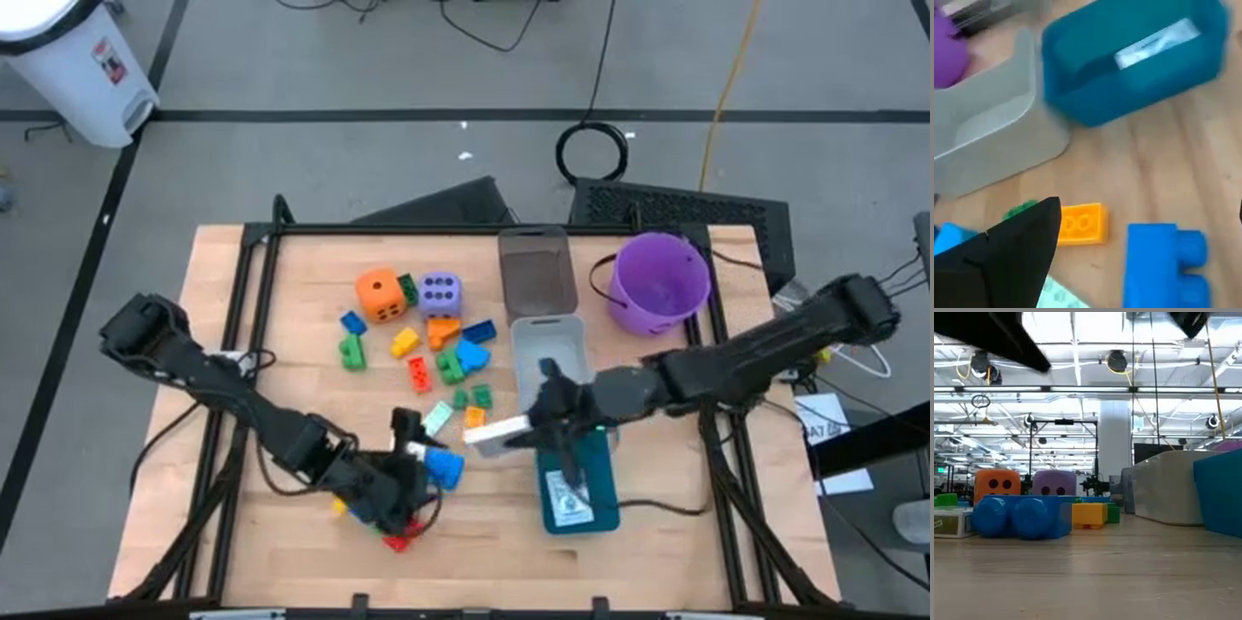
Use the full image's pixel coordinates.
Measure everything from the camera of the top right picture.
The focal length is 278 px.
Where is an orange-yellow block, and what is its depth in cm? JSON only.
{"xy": [1079, 224], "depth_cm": 24.8}
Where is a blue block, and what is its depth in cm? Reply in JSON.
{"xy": [1165, 260], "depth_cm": 20.0}
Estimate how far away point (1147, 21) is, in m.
0.34
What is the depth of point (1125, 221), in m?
0.26
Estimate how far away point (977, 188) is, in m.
0.33
